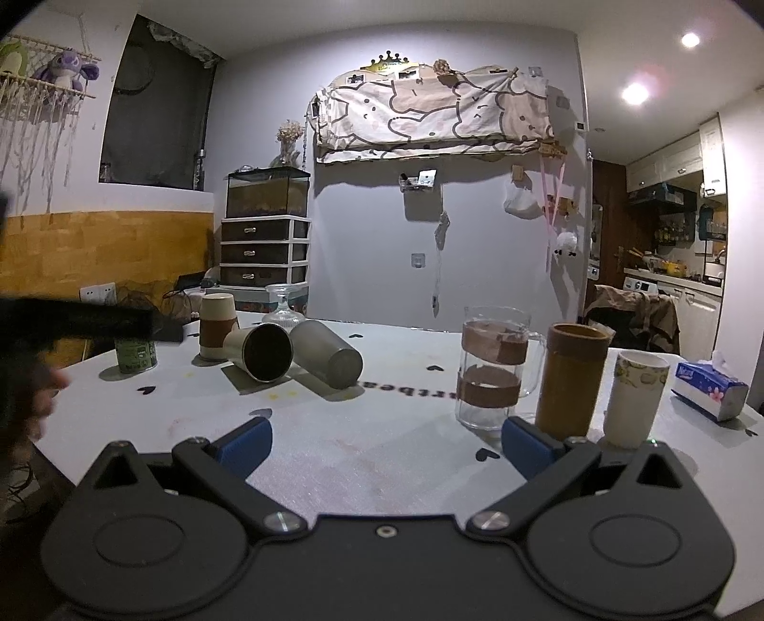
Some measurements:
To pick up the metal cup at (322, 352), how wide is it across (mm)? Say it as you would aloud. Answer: Sixty-three millimetres.
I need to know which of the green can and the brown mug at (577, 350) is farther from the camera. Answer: The green can.
